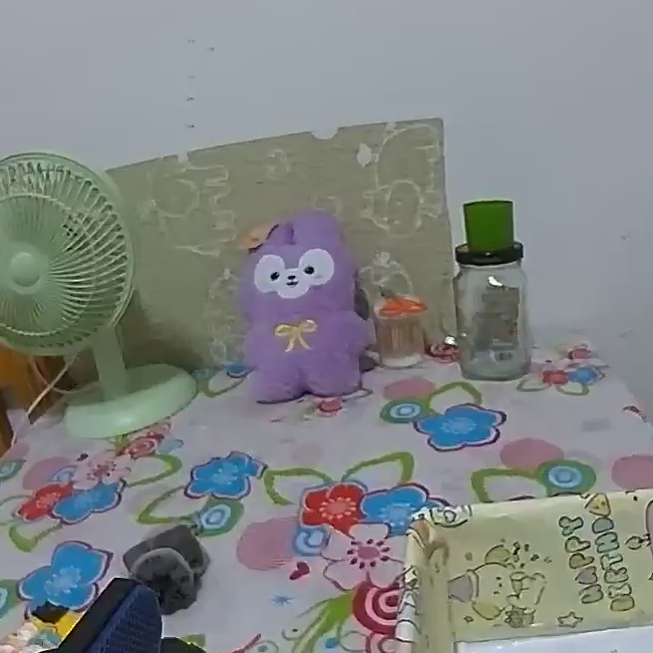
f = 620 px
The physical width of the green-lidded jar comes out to 7.6 centimeters.
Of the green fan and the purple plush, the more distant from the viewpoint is the purple plush.
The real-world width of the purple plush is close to 13.0 centimeters.
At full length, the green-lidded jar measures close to 19.0 centimeters.
